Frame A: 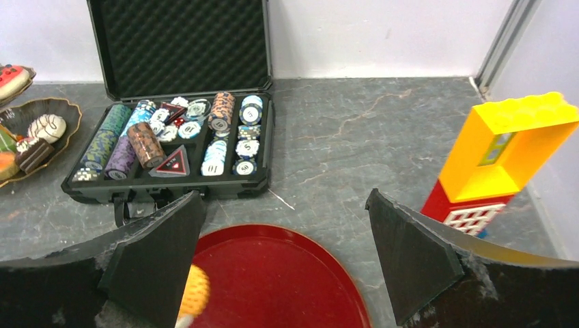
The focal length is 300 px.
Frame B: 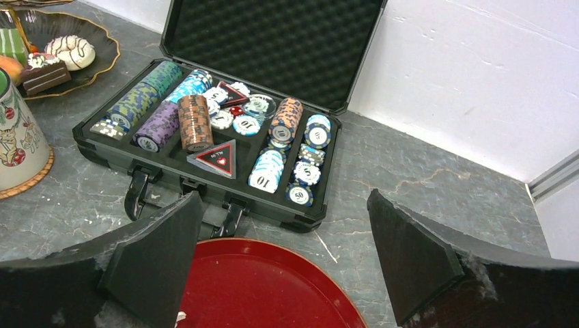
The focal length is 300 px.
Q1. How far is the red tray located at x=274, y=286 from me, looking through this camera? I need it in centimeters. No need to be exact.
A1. Close to 35 cm.

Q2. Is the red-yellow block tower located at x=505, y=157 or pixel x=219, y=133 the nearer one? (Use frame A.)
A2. The red-yellow block tower located at x=505, y=157, it seems.

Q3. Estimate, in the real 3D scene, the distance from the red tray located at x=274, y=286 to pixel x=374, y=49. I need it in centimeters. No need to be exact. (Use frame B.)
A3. My estimate is 44 cm.

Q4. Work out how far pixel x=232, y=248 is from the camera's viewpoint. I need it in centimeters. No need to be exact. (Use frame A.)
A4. 42 cm from the camera.

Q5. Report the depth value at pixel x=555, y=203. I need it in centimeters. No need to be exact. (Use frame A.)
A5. I'd estimate 44 cm.

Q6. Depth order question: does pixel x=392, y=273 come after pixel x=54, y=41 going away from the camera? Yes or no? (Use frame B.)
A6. No

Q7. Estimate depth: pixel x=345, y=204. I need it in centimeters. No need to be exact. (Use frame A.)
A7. About 46 cm.

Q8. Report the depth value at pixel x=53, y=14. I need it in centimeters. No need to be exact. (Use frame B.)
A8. Around 53 cm.

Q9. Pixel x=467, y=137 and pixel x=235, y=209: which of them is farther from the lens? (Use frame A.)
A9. Pixel x=235, y=209 is further.

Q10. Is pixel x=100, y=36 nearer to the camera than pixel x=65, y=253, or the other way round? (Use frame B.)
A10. Pixel x=65, y=253 is closest.

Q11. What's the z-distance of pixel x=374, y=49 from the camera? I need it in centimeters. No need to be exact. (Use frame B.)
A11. Around 54 cm.

